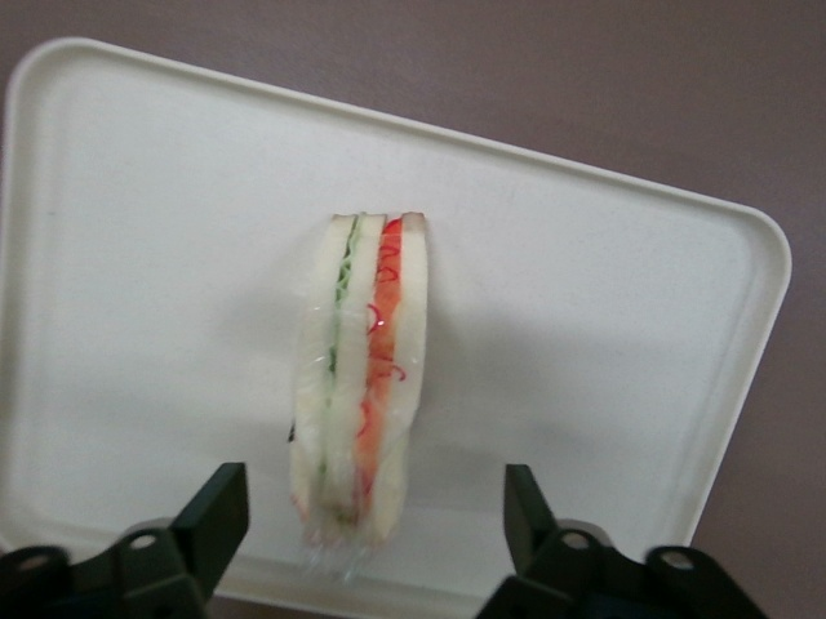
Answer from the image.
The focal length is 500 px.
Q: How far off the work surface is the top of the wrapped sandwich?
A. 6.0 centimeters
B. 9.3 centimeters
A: B. 9.3 centimeters
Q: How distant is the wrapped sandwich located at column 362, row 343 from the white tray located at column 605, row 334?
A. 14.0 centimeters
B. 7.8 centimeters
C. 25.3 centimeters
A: A. 14.0 centimeters
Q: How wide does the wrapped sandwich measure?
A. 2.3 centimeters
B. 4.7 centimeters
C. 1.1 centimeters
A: B. 4.7 centimeters
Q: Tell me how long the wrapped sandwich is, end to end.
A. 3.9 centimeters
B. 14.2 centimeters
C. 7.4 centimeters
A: B. 14.2 centimeters
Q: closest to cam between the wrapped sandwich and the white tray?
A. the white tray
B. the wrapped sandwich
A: B. the wrapped sandwich
